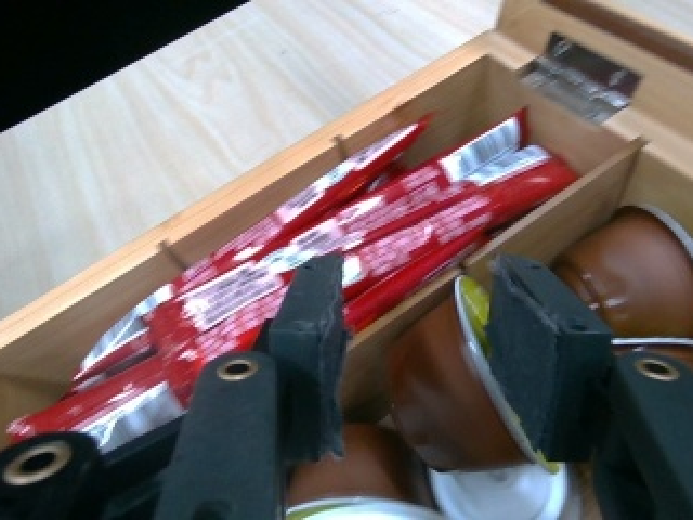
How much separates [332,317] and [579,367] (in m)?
0.039

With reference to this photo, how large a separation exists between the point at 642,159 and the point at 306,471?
136mm

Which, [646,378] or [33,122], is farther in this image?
[33,122]

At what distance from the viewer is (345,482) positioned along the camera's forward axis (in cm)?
12.6

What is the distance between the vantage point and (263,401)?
6.1 centimetres

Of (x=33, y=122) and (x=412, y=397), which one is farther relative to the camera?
(x=33, y=122)

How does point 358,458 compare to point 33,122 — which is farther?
point 33,122

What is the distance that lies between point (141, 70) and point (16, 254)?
169 millimetres

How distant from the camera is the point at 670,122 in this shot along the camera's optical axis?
0.452 ft

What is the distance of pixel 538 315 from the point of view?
74 millimetres

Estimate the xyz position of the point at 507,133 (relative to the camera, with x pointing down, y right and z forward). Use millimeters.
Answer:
(-46, 59, 168)

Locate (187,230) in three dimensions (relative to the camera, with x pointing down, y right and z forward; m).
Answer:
(-0.010, -0.053, 0.162)

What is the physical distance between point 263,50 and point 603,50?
0.853ft

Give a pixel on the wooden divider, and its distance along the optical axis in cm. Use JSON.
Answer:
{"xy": [522, 232], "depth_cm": 13.4}

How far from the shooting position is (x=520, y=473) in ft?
0.420

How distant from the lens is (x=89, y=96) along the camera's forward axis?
367 mm

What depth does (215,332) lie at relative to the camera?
0.129 metres

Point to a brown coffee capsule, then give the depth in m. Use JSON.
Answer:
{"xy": [442, 395], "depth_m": 0.107}

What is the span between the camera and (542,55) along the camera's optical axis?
168mm
